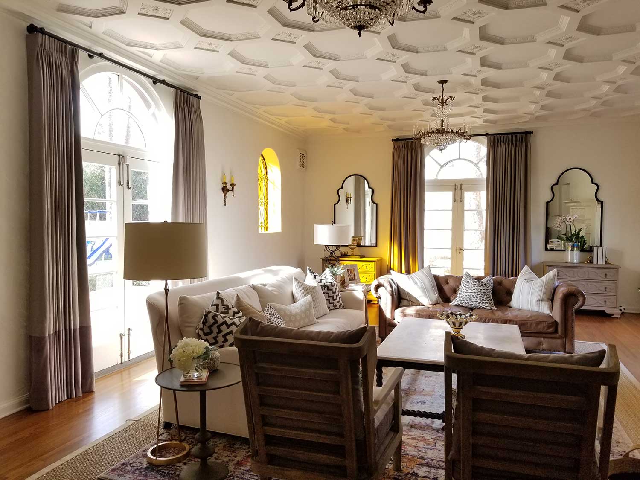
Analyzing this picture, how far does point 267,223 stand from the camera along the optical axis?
7449 millimetres

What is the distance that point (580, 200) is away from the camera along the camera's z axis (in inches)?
284

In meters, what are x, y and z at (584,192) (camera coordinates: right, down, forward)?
(4.03, -0.72, 7.19)

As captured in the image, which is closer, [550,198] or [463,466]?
[463,466]

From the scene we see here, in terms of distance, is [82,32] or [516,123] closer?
[82,32]

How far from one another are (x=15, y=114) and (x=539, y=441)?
3786mm

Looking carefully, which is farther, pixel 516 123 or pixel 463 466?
pixel 516 123

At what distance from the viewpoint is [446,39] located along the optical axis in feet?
13.1

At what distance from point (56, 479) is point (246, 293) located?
1.74 meters

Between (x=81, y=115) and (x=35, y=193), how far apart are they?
3.15 feet

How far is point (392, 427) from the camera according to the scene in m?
2.37

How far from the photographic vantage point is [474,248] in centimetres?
773

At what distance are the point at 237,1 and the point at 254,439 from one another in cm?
283

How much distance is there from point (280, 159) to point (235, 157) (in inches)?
57.7

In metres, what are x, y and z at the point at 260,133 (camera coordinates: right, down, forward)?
(-0.86, -1.55, 6.83)

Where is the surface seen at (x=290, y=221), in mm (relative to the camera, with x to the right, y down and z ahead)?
(-497, -312, 8008)

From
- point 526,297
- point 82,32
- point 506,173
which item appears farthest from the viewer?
point 506,173

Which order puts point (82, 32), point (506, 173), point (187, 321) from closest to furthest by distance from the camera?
point (187, 321)
point (82, 32)
point (506, 173)

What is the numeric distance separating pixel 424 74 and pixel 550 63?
1.20 metres

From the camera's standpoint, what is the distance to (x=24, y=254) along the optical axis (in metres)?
3.48

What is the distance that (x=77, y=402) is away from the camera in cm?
360

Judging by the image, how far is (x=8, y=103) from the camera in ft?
10.9

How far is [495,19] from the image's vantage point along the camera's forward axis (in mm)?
3623
